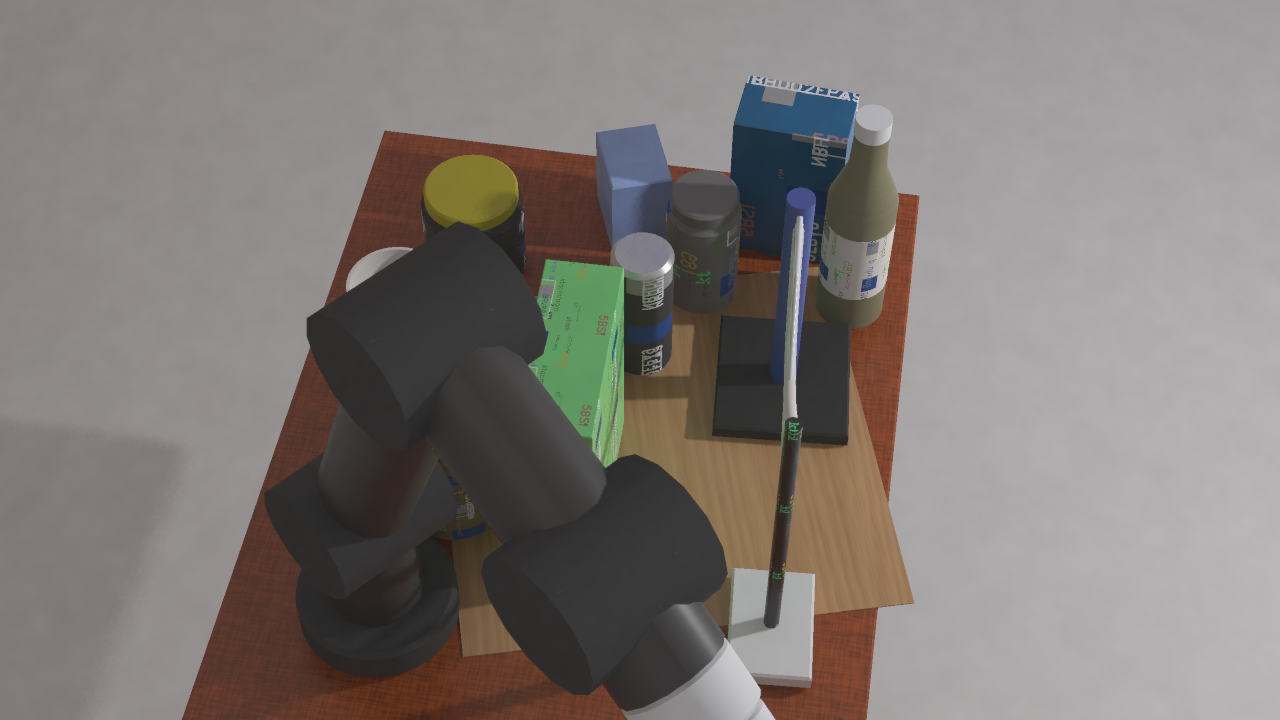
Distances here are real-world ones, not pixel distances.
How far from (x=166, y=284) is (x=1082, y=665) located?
129.9cm

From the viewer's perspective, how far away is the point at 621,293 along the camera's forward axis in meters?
1.520

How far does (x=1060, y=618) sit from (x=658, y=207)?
880mm

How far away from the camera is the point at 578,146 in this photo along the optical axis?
2.830 meters

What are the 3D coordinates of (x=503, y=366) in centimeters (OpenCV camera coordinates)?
(-7.8, 0.4, 112.4)

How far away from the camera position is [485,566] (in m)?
1.114

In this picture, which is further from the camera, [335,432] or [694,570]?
[335,432]

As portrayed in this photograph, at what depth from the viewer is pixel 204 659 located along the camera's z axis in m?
1.527

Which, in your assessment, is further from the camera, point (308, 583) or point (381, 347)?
point (308, 583)

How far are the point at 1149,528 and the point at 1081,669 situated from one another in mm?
228

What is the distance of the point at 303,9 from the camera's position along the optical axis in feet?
9.872

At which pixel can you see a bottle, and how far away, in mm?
(859, 226), 1633 mm

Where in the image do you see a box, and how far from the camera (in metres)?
[787,155], 1.691 metres

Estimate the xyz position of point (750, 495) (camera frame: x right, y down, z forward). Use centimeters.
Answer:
(9.2, 11.2, 162.6)

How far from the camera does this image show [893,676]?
7.522 ft

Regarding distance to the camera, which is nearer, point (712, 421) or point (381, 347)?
point (381, 347)

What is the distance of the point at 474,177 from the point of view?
171.0 centimetres

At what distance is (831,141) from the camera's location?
1.666 meters

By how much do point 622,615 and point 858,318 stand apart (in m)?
0.701
